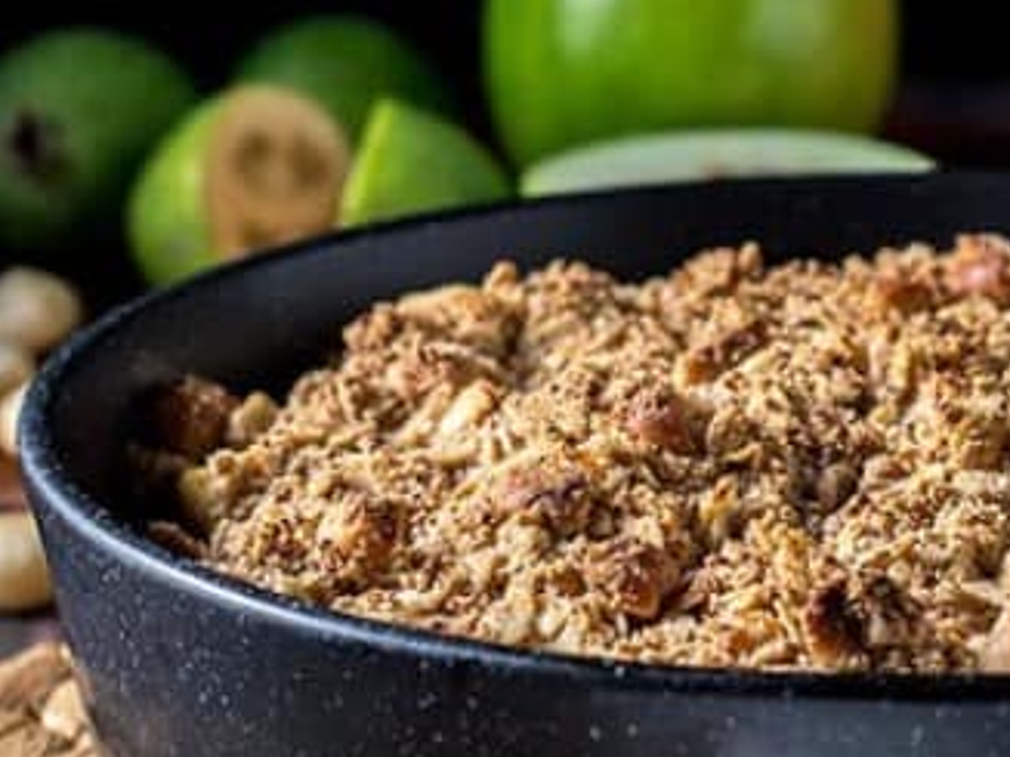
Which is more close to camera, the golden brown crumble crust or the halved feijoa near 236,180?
Pretty sure it's the golden brown crumble crust.
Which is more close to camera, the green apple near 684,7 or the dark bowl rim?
Pretty sure it's the dark bowl rim.
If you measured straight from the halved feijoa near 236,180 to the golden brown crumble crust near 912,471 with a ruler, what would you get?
About 14.4 inches apart.
